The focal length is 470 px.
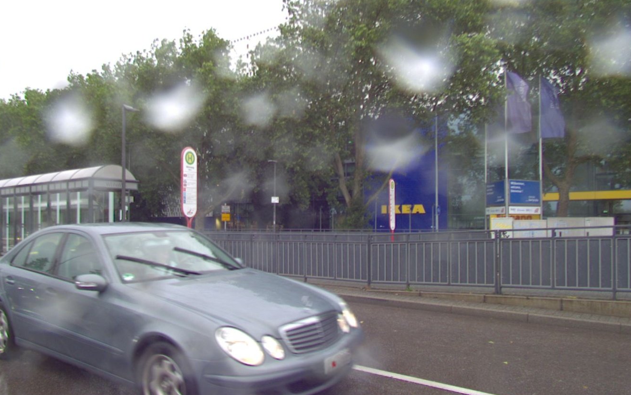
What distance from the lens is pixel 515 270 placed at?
741 centimetres

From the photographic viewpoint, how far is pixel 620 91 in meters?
29.8

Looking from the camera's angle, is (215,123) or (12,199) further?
(215,123)

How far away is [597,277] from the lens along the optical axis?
22.5ft

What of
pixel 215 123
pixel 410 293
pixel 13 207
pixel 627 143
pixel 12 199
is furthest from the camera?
pixel 215 123

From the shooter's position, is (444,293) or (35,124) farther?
(35,124)

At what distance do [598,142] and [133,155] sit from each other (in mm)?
40362

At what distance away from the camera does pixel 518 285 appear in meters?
7.29

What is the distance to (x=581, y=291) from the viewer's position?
7180 mm

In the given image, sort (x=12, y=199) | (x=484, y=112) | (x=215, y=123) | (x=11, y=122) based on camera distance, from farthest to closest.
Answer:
(x=11, y=122)
(x=215, y=123)
(x=484, y=112)
(x=12, y=199)

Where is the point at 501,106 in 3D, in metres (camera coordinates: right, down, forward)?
(12.38, -5.88, 33.95)

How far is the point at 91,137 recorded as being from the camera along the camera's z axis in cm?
3975

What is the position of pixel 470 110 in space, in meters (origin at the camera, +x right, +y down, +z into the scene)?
(8.75, -4.82, 28.71)

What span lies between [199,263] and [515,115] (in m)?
29.8

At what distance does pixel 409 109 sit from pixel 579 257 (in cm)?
2264

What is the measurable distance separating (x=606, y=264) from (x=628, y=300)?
1.61ft

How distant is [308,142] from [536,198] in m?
14.9

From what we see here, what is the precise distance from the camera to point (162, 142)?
4257 centimetres

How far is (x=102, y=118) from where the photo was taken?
38525 mm

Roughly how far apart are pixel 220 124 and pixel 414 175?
2947cm

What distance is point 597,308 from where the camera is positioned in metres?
6.76

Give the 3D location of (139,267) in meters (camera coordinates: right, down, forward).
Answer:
(-1.95, 0.76, 5.06)
